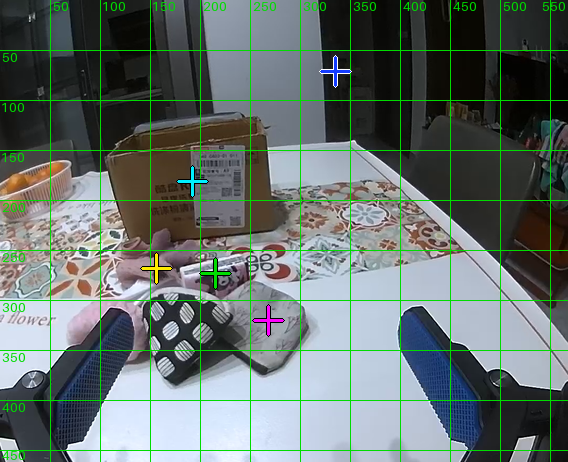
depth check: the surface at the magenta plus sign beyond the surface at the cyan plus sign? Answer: no
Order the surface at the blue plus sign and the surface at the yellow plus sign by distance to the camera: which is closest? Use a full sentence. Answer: In the depth comparison of the surface at the blue plus sign and the surface at the yellow plus sign, the closer one is the surface at the yellow plus sign.
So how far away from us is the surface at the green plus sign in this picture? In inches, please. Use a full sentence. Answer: The surface at the green plus sign appears at a camera distance of 12.9 inches.
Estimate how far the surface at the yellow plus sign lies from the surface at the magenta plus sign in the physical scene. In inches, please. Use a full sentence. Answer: From the surface at the magenta plus sign to the surface at the yellow plus sign it is 5.4 inches.
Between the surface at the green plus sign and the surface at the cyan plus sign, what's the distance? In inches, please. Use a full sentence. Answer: A string stretched from the surface at the green plus sign to the surface at the cyan plus sign would measure 6.5 inches.
